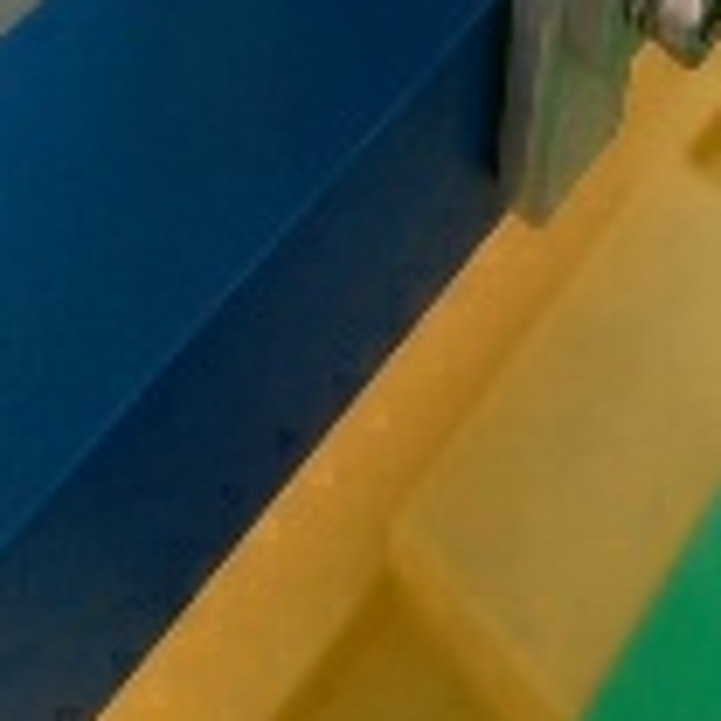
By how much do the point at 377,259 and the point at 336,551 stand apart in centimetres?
5.6

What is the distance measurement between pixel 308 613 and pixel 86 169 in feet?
0.239

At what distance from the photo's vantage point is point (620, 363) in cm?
16.4

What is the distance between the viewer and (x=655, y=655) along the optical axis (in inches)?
4.71

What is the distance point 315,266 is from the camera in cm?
10.9

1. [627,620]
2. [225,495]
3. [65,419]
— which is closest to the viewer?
[65,419]

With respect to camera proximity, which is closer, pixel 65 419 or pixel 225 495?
pixel 65 419

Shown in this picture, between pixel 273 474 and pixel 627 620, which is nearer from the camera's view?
pixel 273 474

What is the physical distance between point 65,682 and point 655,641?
0.205 ft

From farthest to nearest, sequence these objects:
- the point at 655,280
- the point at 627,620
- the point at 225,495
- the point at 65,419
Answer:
the point at 655,280, the point at 627,620, the point at 225,495, the point at 65,419

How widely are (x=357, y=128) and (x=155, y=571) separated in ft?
0.130

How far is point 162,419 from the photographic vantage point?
101 mm

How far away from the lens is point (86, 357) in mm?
98

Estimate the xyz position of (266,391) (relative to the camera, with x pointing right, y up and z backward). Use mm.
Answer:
(-10, -2, -113)

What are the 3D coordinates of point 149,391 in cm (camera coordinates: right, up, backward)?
(-1.9, -0.2, -9.7)

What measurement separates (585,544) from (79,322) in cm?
8.2

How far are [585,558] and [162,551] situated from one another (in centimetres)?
6.7

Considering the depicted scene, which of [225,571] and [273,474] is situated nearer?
[273,474]

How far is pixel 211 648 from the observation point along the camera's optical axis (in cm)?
16.1

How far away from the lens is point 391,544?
0.159 m

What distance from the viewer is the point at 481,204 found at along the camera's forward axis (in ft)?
0.435

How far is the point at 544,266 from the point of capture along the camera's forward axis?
183 mm

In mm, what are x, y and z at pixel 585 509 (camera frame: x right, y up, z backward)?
(32, -16, -156)
